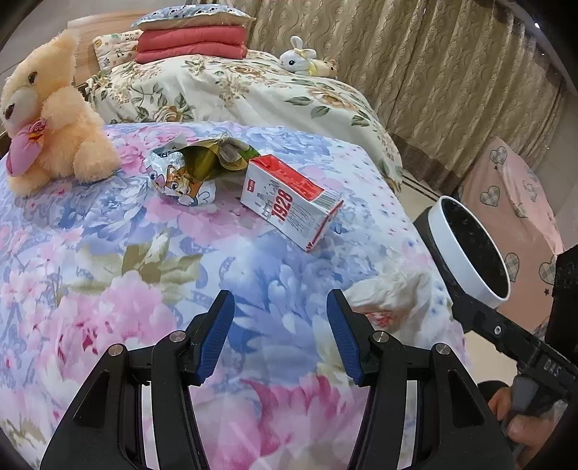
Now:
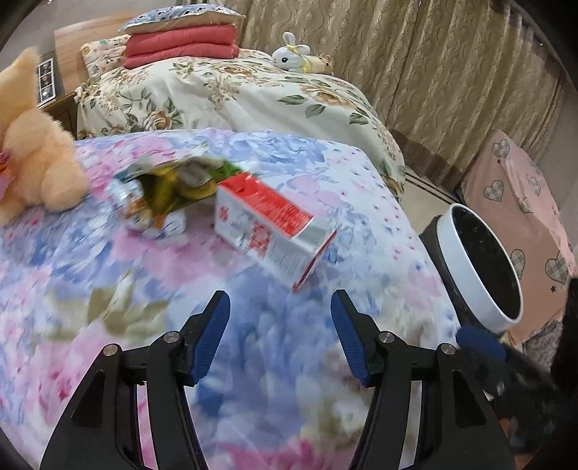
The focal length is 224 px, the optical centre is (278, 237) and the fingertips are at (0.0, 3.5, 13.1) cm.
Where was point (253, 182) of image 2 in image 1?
[276, 161]
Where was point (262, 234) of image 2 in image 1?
[283, 202]
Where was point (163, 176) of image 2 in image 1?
[208, 148]
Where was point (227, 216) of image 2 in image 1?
[254, 188]
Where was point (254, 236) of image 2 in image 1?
[276, 204]
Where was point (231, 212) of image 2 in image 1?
[257, 184]
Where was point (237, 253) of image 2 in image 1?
[260, 219]
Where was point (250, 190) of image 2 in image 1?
[275, 167]
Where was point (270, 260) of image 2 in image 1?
[288, 224]
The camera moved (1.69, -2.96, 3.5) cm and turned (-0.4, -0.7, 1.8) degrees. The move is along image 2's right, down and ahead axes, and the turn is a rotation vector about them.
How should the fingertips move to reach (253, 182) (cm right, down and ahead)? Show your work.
Same point in image 1: (276, 161)
Lens distortion: small
Corrected for the turn = (276, 161) rotated by (0.4, 0.7, -1.8) degrees = (276, 159)
Shift in x = 276 − 253 = 23 px
Pixels from centre = 276 − 278 = -2 px
Depth = (focal length × move right − pixels from centre × move ahead) ÷ shift = (224 × 1.69 − (-2) × 3.5) ÷ 23 = (378.56 − (-7)) ÷ 23 = 385.56 ÷ 23 = 16.8 cm
Right of the camera ≈ -2.0 cm
Down from the camera ≈ -4.3 cm
From the fingertips = (right, down, depth) − fingertips = (-2.0, -4.3, 16.8) − (0.0, 3.5, 13.1) = (-2.0, -7.8, 3.7) cm
If I closed now, would that point be between the fingertips? no
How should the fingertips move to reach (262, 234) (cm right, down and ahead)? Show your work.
Same point in image 1: (283, 202)
Lens distortion: small
Corrected for the turn = (283, 202) rotated by (0.4, 0.7, -1.8) degrees = (285, 200)
Shift in y = 200 − 234 = -34 px
Pixels from centre = 200 − 237 = -37 px
Depth = (focal length × move down − pixels from centre × move ahead) ÷ shift = (224 × (-2.96) − (-37) × 3.5) ÷ (-34) = (-663.04 − (-129.5)) ÷ (-34) = -533.54 ÷ (-34) = 15.7 cm
Right of the camera = (x − centre x) × depth ÷ focal length = (262 − 278) × 15.7 ÷ 224 = -1.1 cm
Down from the camera = (y − centre y) × depth ÷ focal length = (234 − 237) × 15.7 ÷ 224 = -0.2 cm
From the fingertips = (right, down, depth) − fingertips = (-1.1, -0.2, 15.7) − (0.0, 3.5, 13.1) = (-1.1, -3.7, 2.6) cm
If I closed now, would that point be between the fingertips? no
